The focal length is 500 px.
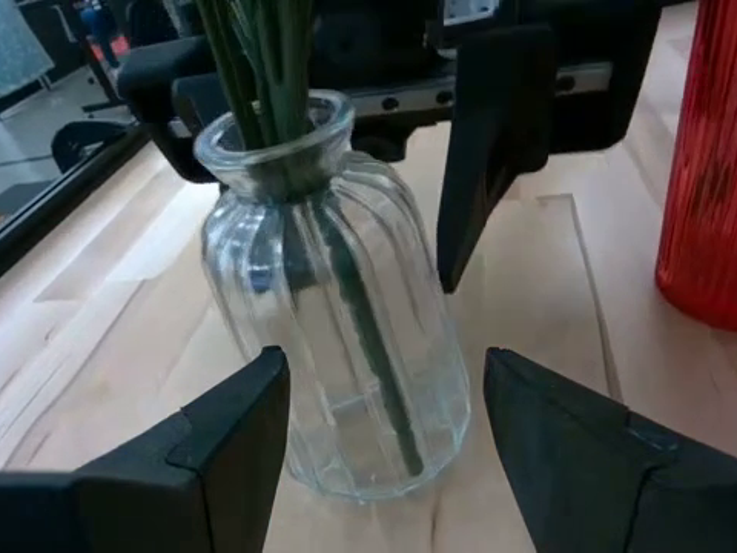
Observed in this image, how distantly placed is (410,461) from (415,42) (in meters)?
0.134

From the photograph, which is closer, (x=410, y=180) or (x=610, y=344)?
(x=610, y=344)

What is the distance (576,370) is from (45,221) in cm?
37.5

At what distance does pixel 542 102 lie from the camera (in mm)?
155

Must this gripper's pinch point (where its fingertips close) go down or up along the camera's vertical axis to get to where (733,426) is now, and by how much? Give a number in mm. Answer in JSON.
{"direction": "down", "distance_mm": 23}

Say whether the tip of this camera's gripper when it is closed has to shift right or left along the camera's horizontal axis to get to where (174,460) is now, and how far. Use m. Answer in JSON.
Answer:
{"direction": "left", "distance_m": 0.028}

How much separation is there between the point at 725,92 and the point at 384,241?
0.111 metres

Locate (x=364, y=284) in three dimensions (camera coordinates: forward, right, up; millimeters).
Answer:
(106, -1, -2)

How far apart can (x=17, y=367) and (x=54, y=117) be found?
4.917 m

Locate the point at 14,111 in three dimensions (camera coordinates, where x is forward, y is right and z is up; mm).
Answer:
(4745, -3521, 1643)

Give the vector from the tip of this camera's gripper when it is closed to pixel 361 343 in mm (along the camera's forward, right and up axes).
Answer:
(3, -6, 5)

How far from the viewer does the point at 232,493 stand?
2.67 inches

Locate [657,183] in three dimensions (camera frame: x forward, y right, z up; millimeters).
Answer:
(242, 137, 44)

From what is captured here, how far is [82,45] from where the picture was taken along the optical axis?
139.57 inches

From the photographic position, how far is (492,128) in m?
0.147

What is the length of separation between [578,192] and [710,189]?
94mm

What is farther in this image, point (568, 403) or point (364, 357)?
point (364, 357)

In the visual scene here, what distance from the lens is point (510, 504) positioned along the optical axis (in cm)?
14.2

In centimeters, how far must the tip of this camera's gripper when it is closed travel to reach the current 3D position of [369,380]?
1.1

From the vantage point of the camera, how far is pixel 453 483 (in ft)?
0.493

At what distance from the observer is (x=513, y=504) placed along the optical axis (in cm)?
14.2

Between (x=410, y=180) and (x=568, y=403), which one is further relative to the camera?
(x=410, y=180)

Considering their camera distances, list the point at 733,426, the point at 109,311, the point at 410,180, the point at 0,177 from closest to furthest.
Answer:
the point at 733,426 → the point at 109,311 → the point at 410,180 → the point at 0,177

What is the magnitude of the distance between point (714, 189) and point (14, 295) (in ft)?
1.175

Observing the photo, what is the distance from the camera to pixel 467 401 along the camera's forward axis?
0.165 metres

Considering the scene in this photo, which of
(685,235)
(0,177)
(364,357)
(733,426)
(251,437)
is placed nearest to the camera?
(251,437)

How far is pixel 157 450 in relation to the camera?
61 millimetres
